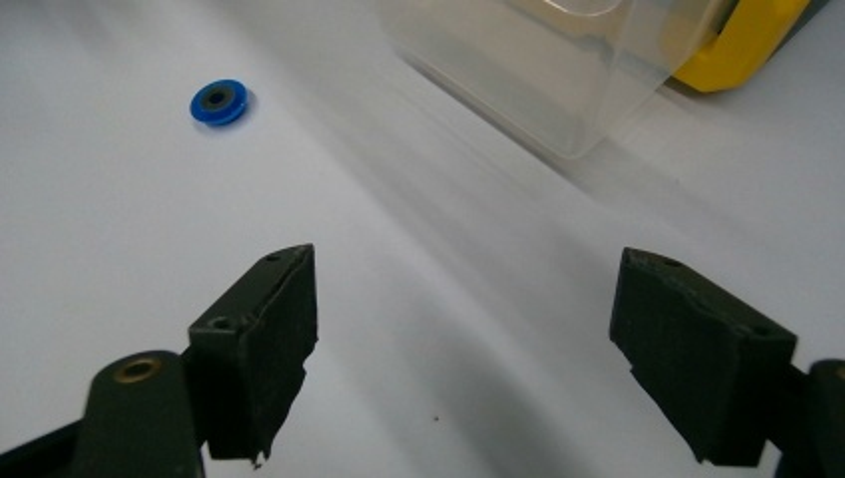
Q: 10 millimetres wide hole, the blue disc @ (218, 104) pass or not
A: nope
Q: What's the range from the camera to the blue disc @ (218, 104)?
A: around 21.6 centimetres
